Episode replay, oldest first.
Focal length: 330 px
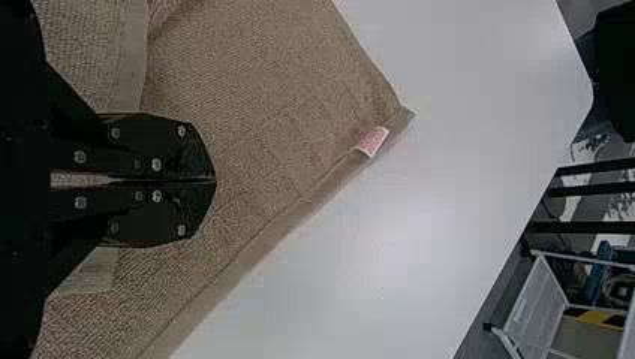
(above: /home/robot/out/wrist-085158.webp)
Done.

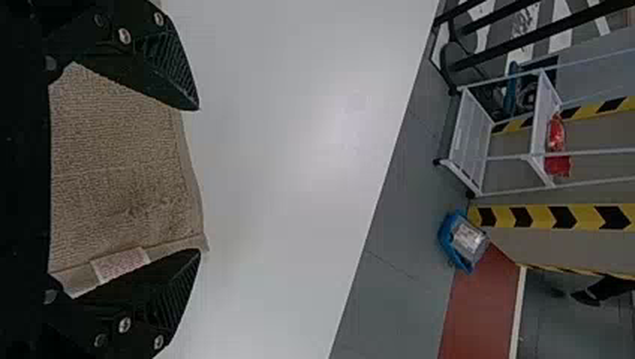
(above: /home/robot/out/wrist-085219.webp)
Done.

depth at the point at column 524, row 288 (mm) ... 2428
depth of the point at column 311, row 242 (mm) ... 297
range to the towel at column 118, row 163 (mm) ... 209
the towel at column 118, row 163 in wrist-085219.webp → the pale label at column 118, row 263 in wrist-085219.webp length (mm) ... 65
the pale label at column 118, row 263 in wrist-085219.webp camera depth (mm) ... 207
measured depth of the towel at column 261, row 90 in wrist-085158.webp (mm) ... 236
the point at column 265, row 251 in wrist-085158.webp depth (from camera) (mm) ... 222
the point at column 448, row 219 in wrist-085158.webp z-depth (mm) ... 321
